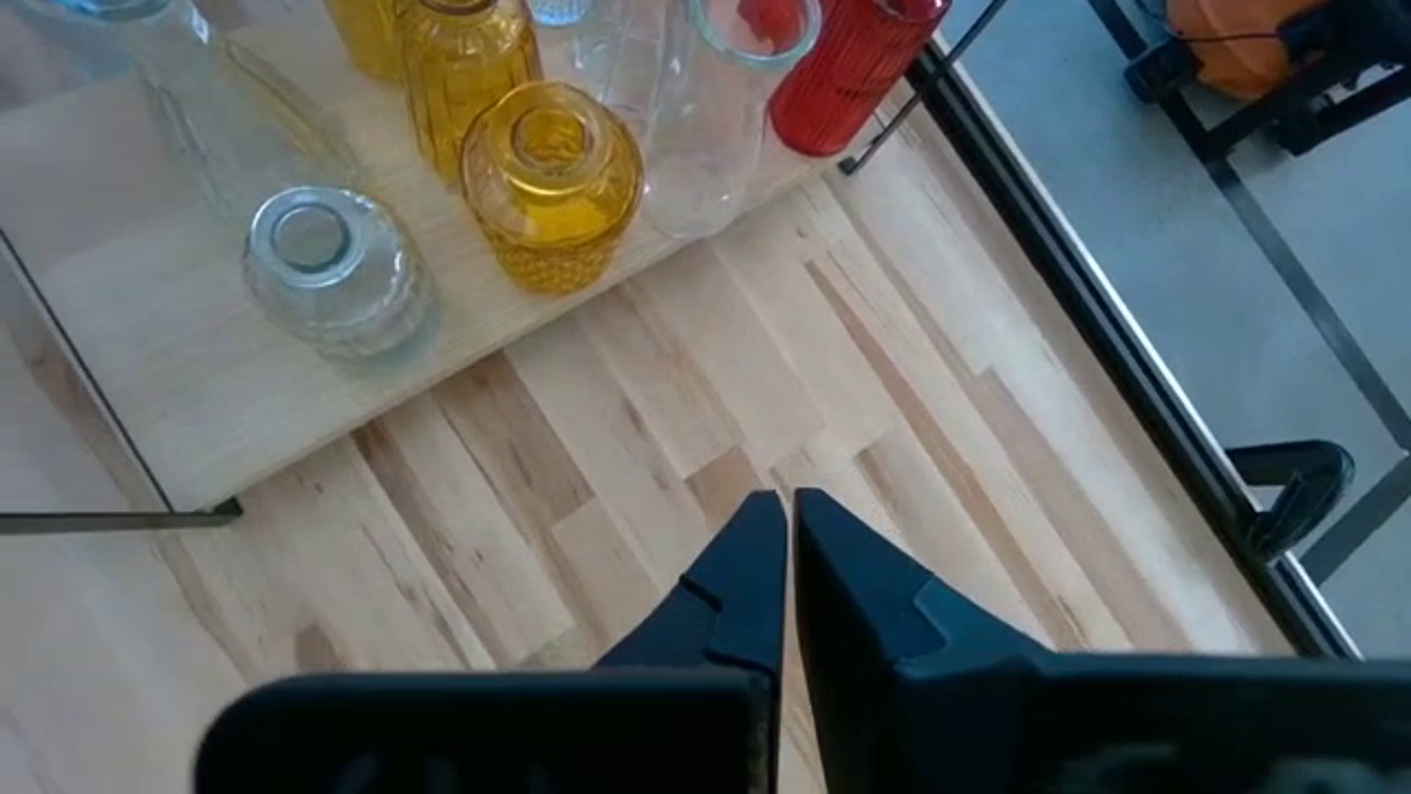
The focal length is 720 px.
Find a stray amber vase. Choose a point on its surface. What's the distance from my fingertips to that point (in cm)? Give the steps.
Where the fingertips would meet: pixel (788, 519), depth ≈ 10.9 cm
Stray amber vase: pixel (552, 157), depth ≈ 26.9 cm
Ahead = object depth − fingertip depth = 26.9 − 10.9 = 16.0 cm
Right of the fingertips ≈ -7.3 cm
Down from the fingertips ≈ -10.9 cm
Straight-line distance = √(ahead² + right² + down²) = √(16.0² + (-7.3)² + (-10.9)²) = 20.7 cm
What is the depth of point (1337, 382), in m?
1.642
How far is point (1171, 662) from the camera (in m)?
0.036
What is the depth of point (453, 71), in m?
0.272
